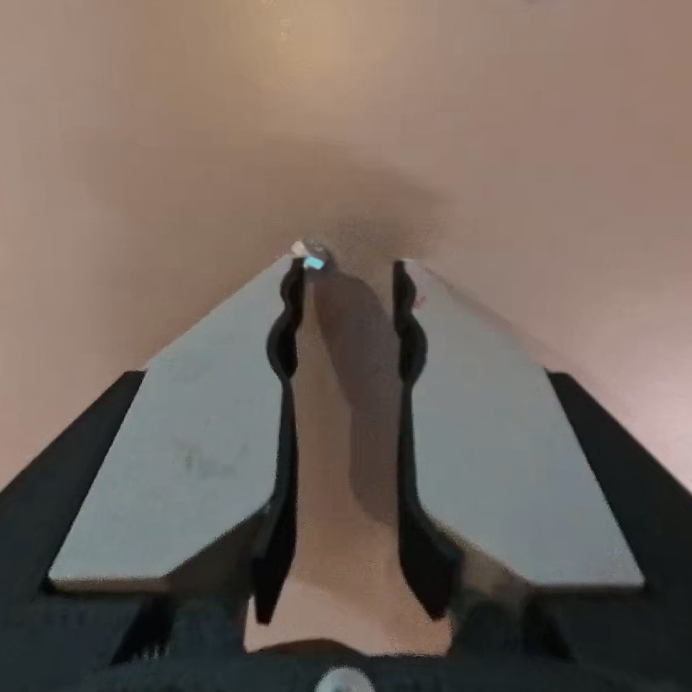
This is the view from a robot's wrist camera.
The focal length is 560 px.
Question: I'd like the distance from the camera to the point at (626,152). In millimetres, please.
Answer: Around 137 millimetres.

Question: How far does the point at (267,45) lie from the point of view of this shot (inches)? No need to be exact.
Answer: Around 6 inches.

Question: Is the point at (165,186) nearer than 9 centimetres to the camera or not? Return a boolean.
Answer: False

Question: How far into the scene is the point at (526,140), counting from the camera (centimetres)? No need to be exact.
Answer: Around 14 centimetres.

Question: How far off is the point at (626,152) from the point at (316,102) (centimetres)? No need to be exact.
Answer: Around 8 centimetres.

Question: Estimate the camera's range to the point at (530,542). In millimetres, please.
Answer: Around 69 millimetres.

